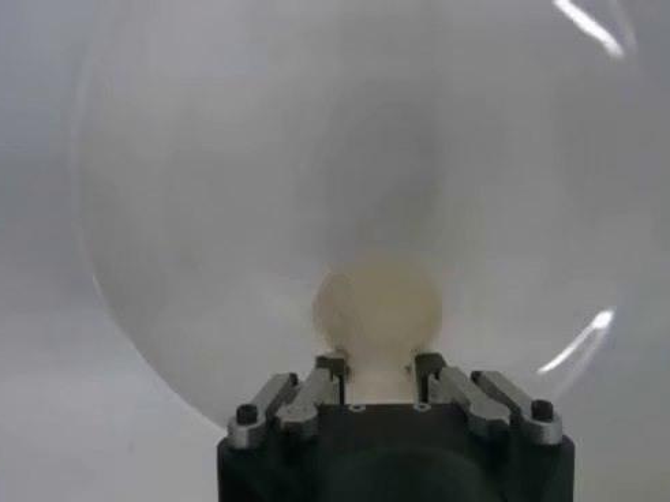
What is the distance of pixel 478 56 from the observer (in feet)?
0.818

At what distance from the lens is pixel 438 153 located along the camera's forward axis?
254 mm

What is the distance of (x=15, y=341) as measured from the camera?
9.75 inches

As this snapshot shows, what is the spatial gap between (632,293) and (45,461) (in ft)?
1.193

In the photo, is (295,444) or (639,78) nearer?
(295,444)

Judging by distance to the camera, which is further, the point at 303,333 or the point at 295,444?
the point at 303,333

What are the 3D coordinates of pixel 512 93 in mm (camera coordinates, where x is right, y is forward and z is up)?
(102, 254, 90)

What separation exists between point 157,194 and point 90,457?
0.508ft

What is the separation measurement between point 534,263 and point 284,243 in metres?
0.150

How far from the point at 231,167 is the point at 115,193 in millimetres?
58

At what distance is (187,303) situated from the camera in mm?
248

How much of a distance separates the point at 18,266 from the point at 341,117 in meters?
0.189

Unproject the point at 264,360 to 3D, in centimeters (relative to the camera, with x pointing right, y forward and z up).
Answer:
(-4.0, 25.7, -6.2)

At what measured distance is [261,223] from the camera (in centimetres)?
24.9

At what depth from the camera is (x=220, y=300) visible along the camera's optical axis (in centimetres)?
25.1

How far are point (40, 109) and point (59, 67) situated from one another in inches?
0.93

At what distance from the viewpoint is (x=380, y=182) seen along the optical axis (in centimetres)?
25.3

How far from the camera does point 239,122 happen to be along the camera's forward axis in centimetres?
24.1

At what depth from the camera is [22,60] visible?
23.4 cm

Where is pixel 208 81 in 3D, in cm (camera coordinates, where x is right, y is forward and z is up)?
(-6.5, 23.6, 8.7)

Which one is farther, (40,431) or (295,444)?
(40,431)
